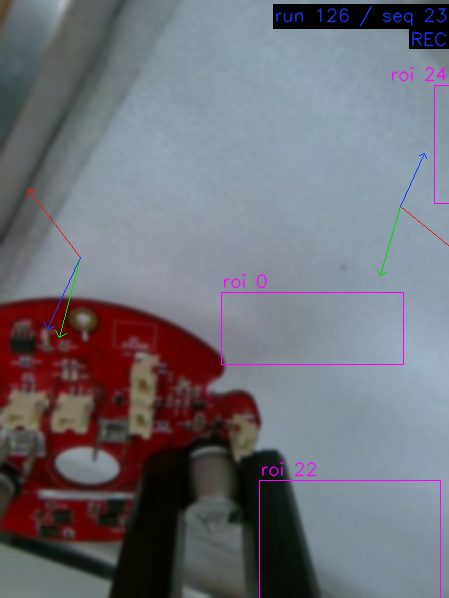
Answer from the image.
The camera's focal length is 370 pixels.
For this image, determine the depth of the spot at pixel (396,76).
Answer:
11.6 centimetres
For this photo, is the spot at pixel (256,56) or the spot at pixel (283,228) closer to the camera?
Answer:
The spot at pixel (256,56)
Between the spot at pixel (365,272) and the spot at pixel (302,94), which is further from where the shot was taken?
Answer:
The spot at pixel (365,272)
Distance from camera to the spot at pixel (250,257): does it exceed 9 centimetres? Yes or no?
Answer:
Yes
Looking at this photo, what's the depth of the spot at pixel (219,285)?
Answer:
13.9 centimetres
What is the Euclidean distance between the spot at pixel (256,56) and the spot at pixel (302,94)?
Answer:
1.8 centimetres
